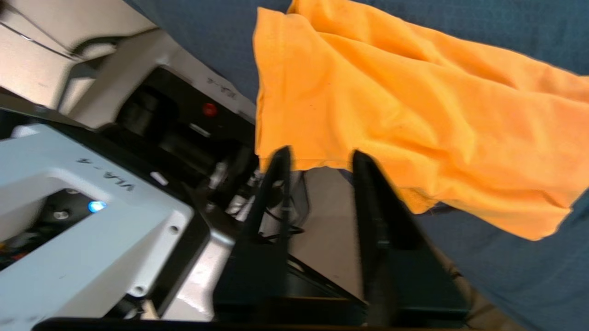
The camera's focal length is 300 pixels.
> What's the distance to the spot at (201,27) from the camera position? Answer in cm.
The depth is 28.4 centimeters.
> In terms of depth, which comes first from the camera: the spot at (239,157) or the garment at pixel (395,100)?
Looks like the garment at pixel (395,100).
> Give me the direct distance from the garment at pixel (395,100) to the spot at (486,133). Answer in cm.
Roughly 7.6 centimeters in a straight line.
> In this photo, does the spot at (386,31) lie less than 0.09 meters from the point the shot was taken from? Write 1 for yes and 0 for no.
0
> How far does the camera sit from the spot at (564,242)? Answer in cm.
The camera is 29.4 centimeters from the spot at (564,242).
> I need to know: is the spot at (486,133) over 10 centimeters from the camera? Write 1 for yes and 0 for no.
1
